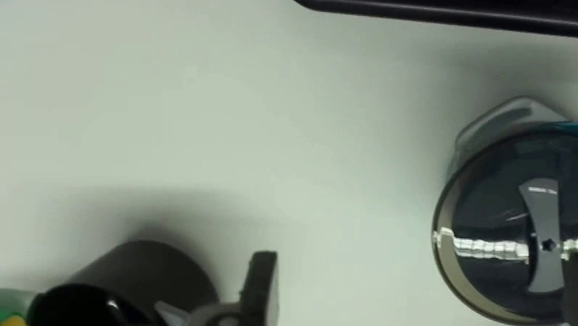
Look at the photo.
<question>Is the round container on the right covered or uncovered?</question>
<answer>It is covered with a dark, see-through lid.</answer>
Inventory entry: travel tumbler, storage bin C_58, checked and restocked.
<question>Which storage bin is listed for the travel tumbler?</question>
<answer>The travel tumbler is listed in storage bin C_58.</answer>
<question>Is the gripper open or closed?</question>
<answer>It's hard to tell</answer>
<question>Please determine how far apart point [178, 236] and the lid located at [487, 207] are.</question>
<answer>9.3 in</answer>
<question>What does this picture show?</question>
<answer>A pale surface seen from above, with a round dark-lidded container on the right, dark rounded objects at the lower left and a black edge at the top right.</answer>
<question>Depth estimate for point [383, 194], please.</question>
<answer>14.8 in</answer>
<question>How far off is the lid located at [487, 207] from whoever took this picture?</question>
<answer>11.2 in</answer>
